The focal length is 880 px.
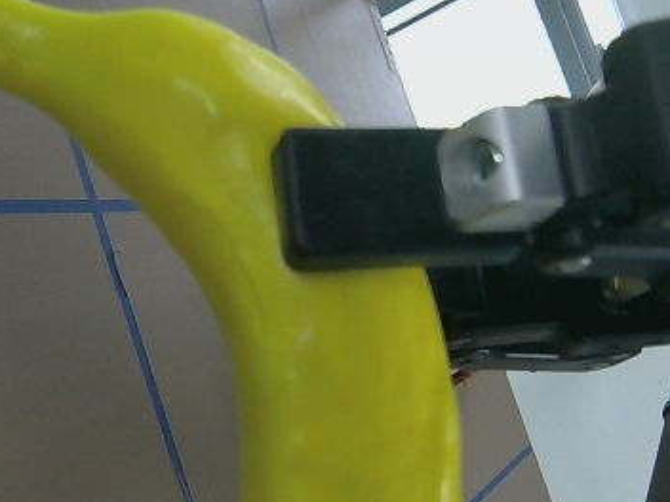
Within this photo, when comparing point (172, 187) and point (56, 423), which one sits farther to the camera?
point (56, 423)

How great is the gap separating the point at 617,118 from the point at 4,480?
467 mm

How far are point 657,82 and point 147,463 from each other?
0.546 metres

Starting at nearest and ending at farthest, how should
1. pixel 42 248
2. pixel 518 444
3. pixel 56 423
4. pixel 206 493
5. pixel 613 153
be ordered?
pixel 613 153
pixel 56 423
pixel 42 248
pixel 206 493
pixel 518 444

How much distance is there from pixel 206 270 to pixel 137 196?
21mm

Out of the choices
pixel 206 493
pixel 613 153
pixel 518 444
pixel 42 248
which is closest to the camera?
pixel 613 153

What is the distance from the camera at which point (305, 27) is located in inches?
45.65

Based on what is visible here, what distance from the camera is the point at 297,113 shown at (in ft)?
0.563

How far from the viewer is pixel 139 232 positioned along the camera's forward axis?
0.718m

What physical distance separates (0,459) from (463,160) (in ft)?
1.461

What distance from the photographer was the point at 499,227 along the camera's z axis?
17.4cm

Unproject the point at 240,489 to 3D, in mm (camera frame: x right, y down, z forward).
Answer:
(-77, 196, 714)

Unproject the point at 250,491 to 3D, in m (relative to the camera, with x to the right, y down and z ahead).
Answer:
(-0.017, 0.048, 0.172)

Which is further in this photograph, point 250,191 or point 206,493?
point 206,493

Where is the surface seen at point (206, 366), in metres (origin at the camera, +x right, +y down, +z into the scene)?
(-0.108, 0.097, 0.733)

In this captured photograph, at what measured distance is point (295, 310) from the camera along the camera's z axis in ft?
0.549

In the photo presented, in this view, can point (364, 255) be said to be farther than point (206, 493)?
No

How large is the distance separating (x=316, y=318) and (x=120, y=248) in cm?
54.6

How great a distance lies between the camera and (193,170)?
0.166 m

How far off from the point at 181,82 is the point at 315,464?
77mm

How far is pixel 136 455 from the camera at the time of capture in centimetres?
62.5

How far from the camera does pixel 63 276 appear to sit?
62.5cm

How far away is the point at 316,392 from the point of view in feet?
0.560
